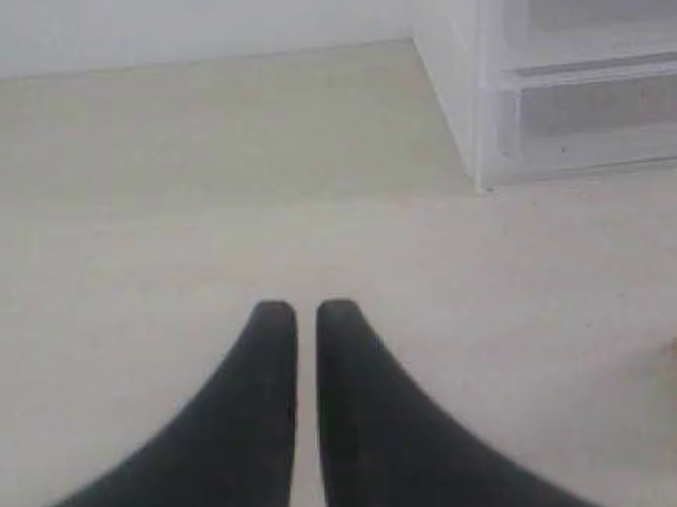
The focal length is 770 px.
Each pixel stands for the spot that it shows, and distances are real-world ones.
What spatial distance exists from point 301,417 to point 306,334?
0.47 inches

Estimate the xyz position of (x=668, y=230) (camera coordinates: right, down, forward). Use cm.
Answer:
(18.2, -1.4, 43.6)

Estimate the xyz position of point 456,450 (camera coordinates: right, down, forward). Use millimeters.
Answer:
(11, 19, 77)

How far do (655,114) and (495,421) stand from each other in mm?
228

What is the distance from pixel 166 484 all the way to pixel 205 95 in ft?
1.881

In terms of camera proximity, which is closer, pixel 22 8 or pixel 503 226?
pixel 503 226

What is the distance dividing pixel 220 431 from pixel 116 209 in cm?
43.3

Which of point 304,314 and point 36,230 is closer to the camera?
point 304,314

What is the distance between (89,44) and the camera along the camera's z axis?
644 mm

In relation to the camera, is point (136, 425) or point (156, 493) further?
point (136, 425)

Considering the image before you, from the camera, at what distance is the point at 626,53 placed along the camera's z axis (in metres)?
0.429

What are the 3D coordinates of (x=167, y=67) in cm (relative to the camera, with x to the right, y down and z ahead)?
(-15.1, -16.4, 66.3)

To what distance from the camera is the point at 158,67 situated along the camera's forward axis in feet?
2.175

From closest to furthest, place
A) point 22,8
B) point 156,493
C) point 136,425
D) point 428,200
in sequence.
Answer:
point 156,493, point 136,425, point 428,200, point 22,8

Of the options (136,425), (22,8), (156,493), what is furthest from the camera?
(22,8)

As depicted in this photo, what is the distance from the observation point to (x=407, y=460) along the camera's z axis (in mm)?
73

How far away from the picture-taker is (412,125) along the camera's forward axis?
1.805 feet

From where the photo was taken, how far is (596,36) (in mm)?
425

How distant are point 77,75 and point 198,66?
0.109 m

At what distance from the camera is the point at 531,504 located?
0.065m

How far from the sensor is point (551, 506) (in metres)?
0.065

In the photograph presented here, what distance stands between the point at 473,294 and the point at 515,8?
15.6 cm

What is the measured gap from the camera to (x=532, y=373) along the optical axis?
1.183 ft
